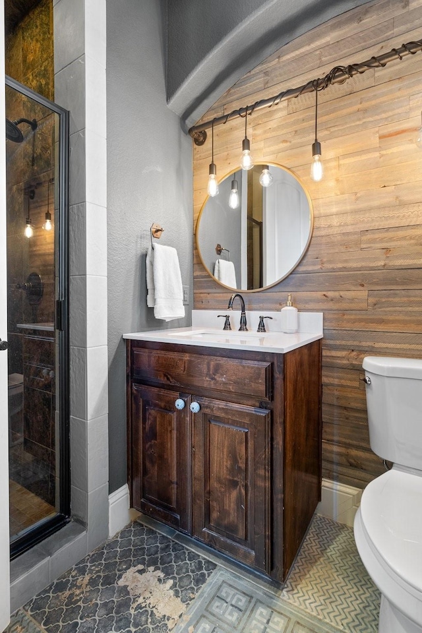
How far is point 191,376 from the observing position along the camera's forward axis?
4.47ft

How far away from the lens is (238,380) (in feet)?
4.06

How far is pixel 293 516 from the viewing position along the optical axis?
126 cm

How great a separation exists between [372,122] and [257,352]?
1.23 metres

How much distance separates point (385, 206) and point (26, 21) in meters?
2.11

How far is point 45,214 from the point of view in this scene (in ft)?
4.56

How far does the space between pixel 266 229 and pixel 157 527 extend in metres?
1.63

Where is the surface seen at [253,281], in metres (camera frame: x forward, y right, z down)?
(1.86, 0.24, -0.20)

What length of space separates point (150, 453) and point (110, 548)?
43cm

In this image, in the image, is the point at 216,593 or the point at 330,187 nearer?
the point at 216,593

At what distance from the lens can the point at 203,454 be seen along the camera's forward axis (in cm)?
134

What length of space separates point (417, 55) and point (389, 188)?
553 millimetres

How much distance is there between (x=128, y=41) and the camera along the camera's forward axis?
161 cm

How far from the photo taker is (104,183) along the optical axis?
1.46m

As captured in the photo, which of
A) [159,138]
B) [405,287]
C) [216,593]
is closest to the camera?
[216,593]

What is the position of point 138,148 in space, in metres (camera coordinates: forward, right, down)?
(1.67, -0.37, -0.86)

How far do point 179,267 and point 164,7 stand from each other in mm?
1465

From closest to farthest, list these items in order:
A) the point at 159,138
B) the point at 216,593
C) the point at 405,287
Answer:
the point at 216,593 → the point at 405,287 → the point at 159,138

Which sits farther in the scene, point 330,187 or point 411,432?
point 330,187

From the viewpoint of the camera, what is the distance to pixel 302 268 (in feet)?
5.58

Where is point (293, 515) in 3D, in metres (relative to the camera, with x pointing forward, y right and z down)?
(1.27, 0.32, 0.78)

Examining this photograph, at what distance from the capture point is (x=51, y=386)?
143 centimetres
